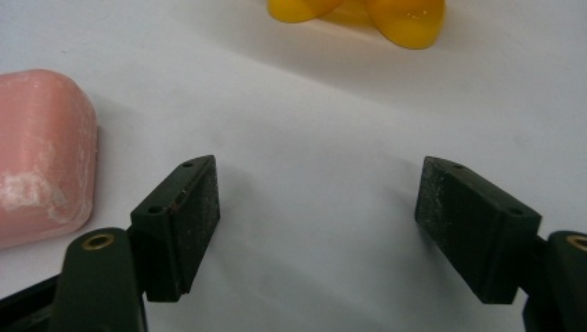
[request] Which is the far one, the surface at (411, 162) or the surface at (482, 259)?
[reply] surface at (411, 162)
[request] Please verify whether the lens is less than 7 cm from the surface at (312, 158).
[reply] Nope.
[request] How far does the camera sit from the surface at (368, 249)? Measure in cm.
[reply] 9.8
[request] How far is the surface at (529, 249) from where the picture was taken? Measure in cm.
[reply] 6.1
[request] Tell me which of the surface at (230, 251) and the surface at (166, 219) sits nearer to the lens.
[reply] surface at (166, 219)
